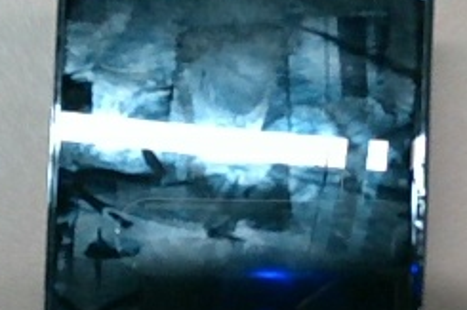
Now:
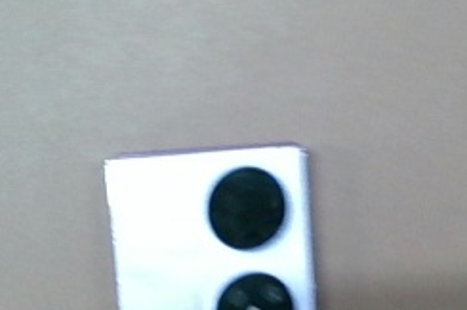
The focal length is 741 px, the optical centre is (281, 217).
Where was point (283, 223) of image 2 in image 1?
moved
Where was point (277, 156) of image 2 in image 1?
moved
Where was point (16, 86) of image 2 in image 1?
out of view
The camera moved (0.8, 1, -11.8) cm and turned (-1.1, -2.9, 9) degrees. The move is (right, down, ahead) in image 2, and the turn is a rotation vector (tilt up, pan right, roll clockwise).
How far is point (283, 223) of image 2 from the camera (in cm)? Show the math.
In image 1: it moved, so can't triangulate
Estimated depth ≈ 27.2 cm
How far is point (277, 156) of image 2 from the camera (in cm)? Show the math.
In image 1: it moved, so can't triangulate
Estimated depth ≈ 27.2 cm
